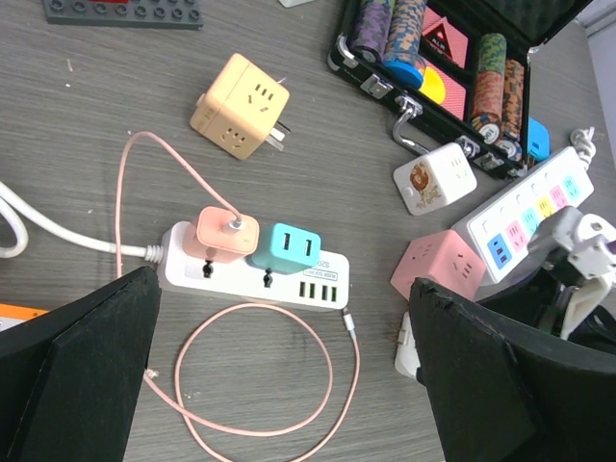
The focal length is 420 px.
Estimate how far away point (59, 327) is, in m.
0.09
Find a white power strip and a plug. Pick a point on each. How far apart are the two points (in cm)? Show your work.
White power strip: at (312, 289), depth ≈ 35.0 cm
Plug: at (235, 117), depth ≈ 32.3 cm
Offset in the image plane ≈ 15.0 cm
Depth offset = 35.0 − 32.3 = 2.7 cm
Distance = √(offset in the image plane² + depth offset²) = √(15.0² + 2.7²) = 15.2 cm
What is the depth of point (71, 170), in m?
0.31
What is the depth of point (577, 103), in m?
0.72
